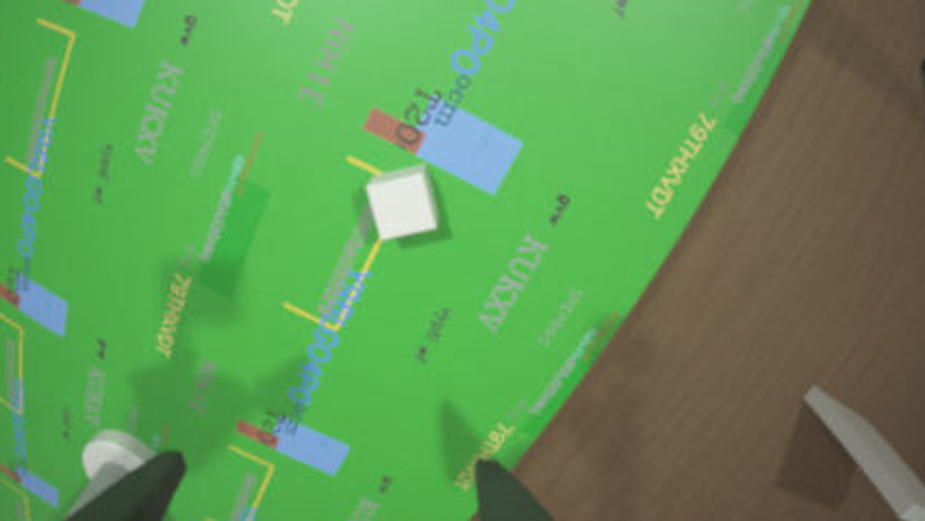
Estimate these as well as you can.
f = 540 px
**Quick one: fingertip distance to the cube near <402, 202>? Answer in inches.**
7.8 inches

